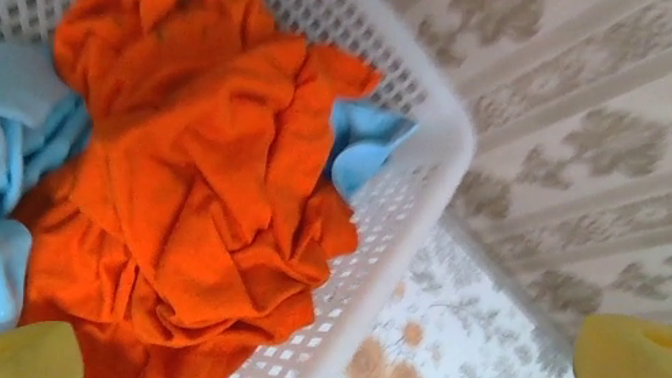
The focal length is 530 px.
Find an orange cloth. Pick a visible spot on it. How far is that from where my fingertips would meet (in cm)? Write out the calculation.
Where the fingertips would meet: at (326, 341), depth ≈ 9.4 cm
Orange cloth: at (189, 234), depth ≈ 26.7 cm
Forward = object depth - fingertip depth = 26.7 - 9.4 = 17.3 cm
Right of the fingertips ≈ -6.6 cm
Down from the fingertips ≈ 0.9 cm
Distance = sqrt(forward^2 + right^2 + down^2) = sqrt(17.3^2 + (-6.6)^2 + 0.9^2) = 18.5 cm
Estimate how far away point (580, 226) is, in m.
0.463
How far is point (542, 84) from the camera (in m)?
0.400
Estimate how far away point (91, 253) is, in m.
0.276
